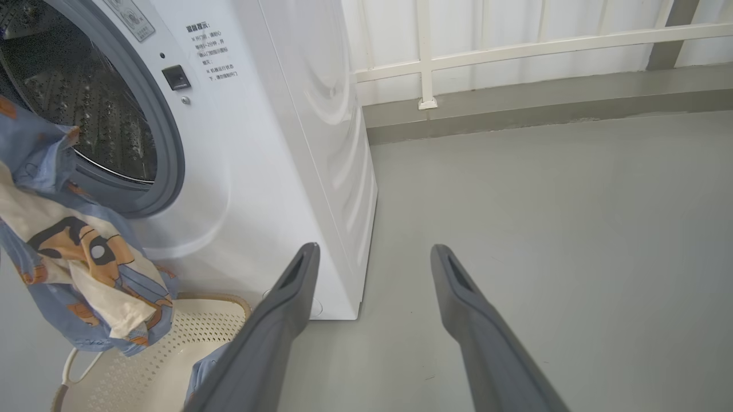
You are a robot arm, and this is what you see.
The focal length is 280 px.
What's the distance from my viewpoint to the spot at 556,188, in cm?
69.7 cm
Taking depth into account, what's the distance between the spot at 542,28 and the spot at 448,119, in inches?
15.6 in
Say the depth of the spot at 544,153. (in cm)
82.5 cm
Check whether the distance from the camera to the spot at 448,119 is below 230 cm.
yes
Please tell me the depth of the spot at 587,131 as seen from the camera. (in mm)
876 mm
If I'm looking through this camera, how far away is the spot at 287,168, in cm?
31.3 cm
